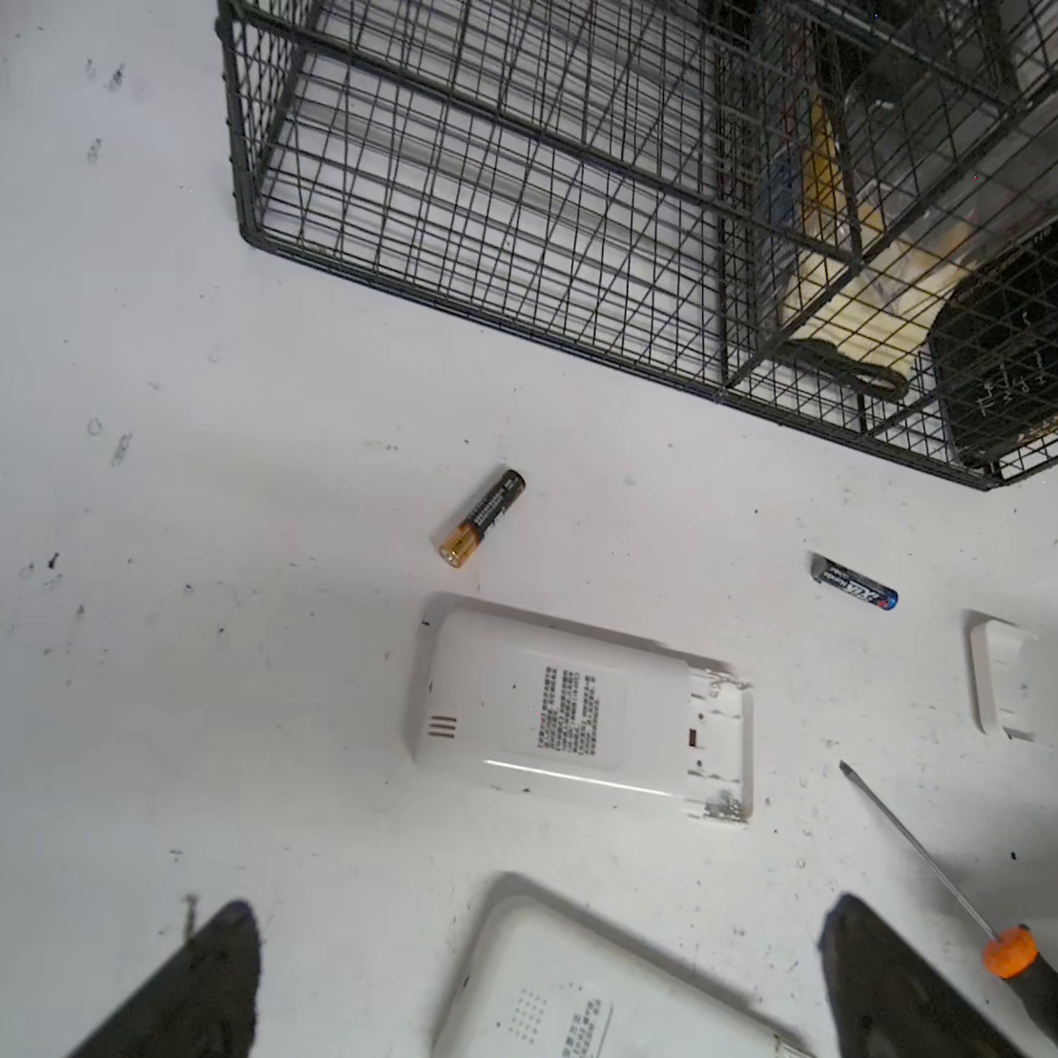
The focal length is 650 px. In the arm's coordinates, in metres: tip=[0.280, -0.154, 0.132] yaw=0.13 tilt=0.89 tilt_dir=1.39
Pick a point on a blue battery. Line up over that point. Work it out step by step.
Blue battery: pixel (853, 583)
Spot straight below the gripper: (391, 875)
Error right in the picture ~ 0.201 m
Error up in the picture ~ 0.108 m
Picture right, in the arm's axes = (cos(yaw), sin(yaw)) = (cos(0.13), sin(0.13)) = (0.992, 0.130)
Picture up, in the arm's axes = (-sin(yaw), cos(yaw)) = (-0.130, 0.992)
Move = error right * picture right + error up * picture up = 0.201 * (0.992, 0.130) + 0.108 * (-0.130, 0.992) = (0.185, 0.133) m
Target = tip + move = (0.280, -0.154) + (0.185, 0.133) = (0.465, -0.021) m
Length of the move = sqrt(0.185**2 + 0.133**2) = 0.228 m
Lined up already (within 0.02 m)? 0.228 >= 0.02, so no
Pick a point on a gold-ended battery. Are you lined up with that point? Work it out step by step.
Gold-ended battery: pixel (483, 518)
Spot straight below the gripper: (391, 875)
Error right in the picture ~ 0.025 m
Error up in the picture ~ 0.113 m
Picture right, in the arm's axes = (cos(yaw), sin(yaw)) = (cos(0.13), sin(0.13)) = (0.992, 0.130)
Picture up, in the arm's axes = (-sin(yaw), cos(yaw)) = (-0.130, 0.992)
Move = error right * picture right + error up * picture up = 0.025 * (0.992, 0.130) + 0.113 * (-0.130, 0.992) = (0.010, 0.115) m
Target = tip + move = (0.280, -0.154) + (0.010, 0.115) = (0.290, -0.039) m
Length of the move = sqrt(0.010**2 + 0.115**2) = 0.115 m
Lined up (within 0.02 m)? 0.115 >= 0.02, so no
